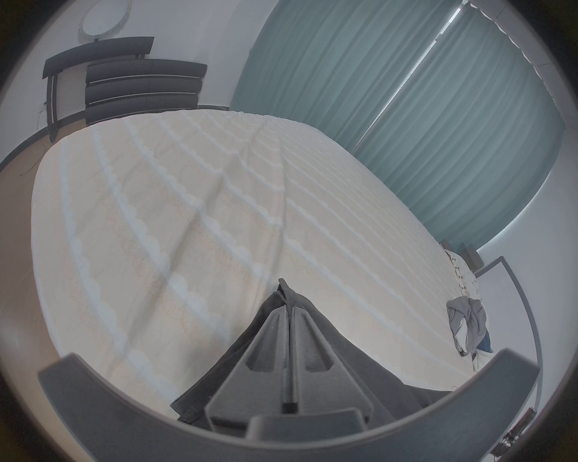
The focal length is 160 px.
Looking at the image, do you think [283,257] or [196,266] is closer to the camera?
[196,266]

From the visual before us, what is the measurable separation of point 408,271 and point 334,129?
149.4cm

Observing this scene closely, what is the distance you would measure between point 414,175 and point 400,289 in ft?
4.568

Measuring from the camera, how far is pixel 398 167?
3.921ft

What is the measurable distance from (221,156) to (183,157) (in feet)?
0.248

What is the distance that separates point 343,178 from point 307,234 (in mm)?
390

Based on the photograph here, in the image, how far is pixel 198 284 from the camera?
0.141m

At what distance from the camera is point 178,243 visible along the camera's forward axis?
5.87 inches

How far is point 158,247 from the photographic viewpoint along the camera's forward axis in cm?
13.6

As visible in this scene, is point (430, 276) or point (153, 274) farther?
point (430, 276)

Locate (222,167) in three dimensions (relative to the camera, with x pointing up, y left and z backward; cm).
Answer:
(11.5, 12.0, -25.7)

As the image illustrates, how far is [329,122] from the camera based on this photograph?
1.338 m

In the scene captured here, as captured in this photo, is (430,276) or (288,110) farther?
(288,110)

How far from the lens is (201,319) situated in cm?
12.4

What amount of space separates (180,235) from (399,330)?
0.384 meters

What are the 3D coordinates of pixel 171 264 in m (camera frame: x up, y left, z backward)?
(-0.034, 0.119, -0.135)

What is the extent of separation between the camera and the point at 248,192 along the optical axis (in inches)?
10.05

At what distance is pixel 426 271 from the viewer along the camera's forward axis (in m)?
0.453

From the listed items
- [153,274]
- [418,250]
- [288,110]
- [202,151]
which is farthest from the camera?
[288,110]

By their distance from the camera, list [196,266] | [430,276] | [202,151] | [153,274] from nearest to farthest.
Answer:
[153,274]
[196,266]
[202,151]
[430,276]

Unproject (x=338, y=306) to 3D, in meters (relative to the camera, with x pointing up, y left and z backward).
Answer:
(-0.108, -0.072, -0.204)

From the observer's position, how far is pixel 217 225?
0.626ft

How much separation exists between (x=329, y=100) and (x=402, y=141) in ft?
2.636
